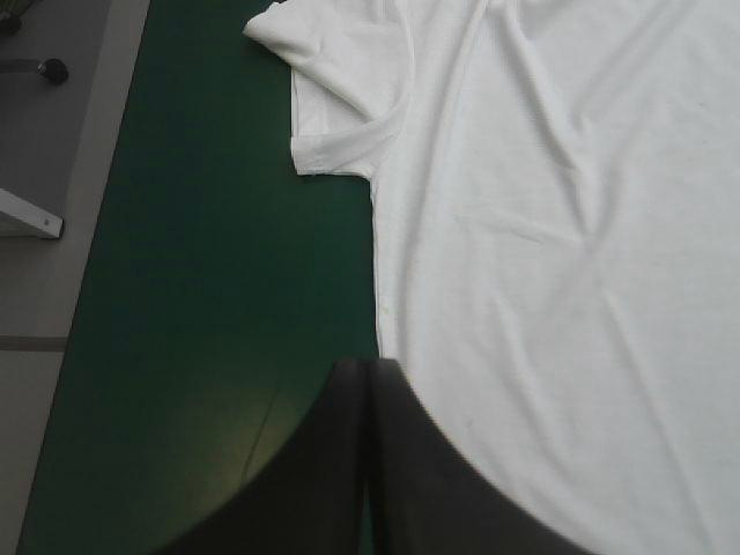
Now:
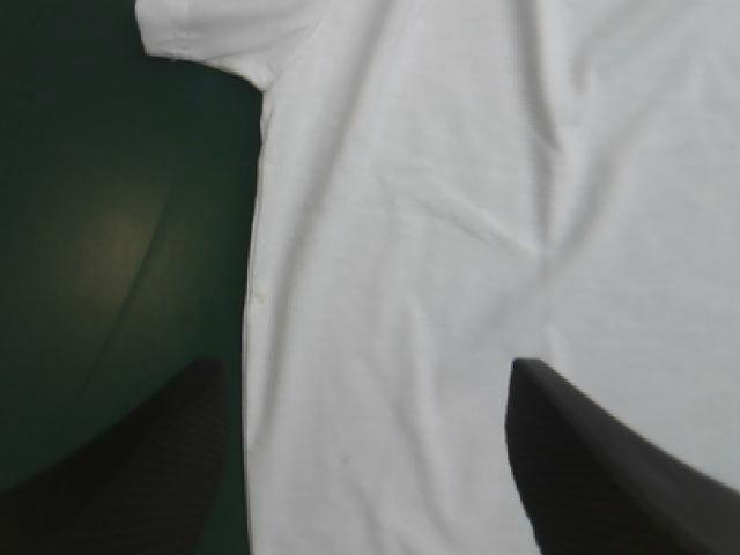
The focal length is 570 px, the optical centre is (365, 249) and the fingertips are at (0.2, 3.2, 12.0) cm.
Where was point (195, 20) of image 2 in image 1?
[325, 145]
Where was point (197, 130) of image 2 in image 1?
[331, 212]
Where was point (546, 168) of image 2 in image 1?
[570, 183]
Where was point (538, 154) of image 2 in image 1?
[562, 176]
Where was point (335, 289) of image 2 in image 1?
[438, 294]
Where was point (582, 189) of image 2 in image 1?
[600, 191]
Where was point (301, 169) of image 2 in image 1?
[401, 219]
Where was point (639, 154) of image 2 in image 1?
[636, 161]
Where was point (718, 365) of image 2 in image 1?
out of view
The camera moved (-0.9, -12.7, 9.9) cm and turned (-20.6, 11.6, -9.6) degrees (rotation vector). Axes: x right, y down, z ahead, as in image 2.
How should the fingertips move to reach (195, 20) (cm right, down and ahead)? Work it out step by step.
Match in image 1: (325, 145)
Lens distortion: small
Corrected for the turn = (325, 145) rotated by (20.6, -11.6, 9.6) degrees = (231, -119)
Shift in y = -119 - 20 = -139 px
Pixels from centre = -119 - 249 = -368 px
Depth = (focal length * move down - pixels from centre * move ahead) / shift = (570 * (-12.7) - (-368) * 9.9) / (-139) = (-7239 - (-3643.2)) / (-139) = -3595.8 / (-139) = 25.9 cm
Right of the camera: about -7.6 cm
Down from the camera: about -10.3 cm
Offset = (right, down, depth) - fingertips = (-7.6, -10.3, 25.9) - (0.2, 3.2, 12.0) = (-7.8, -13.5, 13.9) cm
Between the fingers? no
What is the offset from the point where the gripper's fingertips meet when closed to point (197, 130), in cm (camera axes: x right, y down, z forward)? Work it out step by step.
Match in image 1: (331, 212)
Lens distortion: small
Corrected for the turn = (331, 212) rotated by (20.6, -11.6, 9.6) degrees = (229, -30)
Shift in y = -30 - 130 = -160 px
Pixels from centre = -30 - 249 = -279 px
Depth = (focal length * move down - pixels from centre * move ahead) / shift = (570 * (-12.7) - (-279) * 9.9) / (-160) = (-7239 - (-2762.1)) / (-160) = -4476.9 / (-160) = 28.0 cm
Right of the camera = (x - centre x) * depth / focal length = (197 - 365) * 28.0 / 570 = -8.3 cm
Down from the camera = (y - centre y) * depth / focal length = (130 - 249) * 28.0 / 570 = -5.8 cm
Offset = (right, down, depth) - fingertips = (-8.3, -5.8, 28.0) - (0.2, 3.2, 12.0) = (-8.5, -9.0, 16.0) cm
Between the fingers? no
